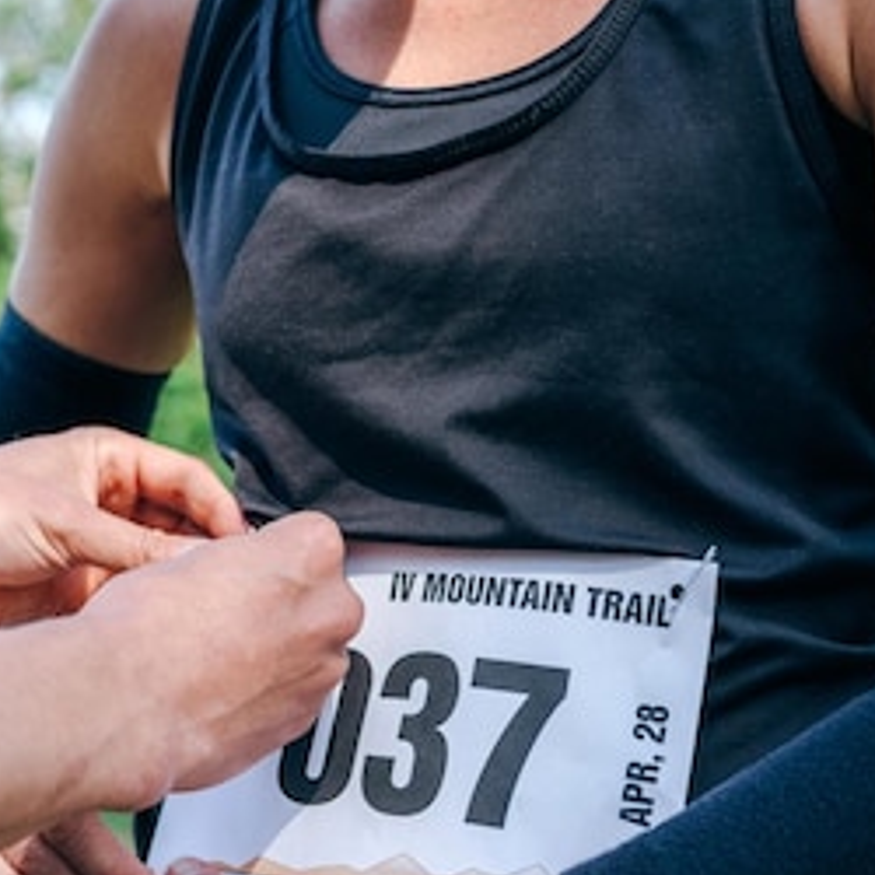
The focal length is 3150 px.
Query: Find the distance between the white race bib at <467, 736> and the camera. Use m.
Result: That's 1.157 meters.
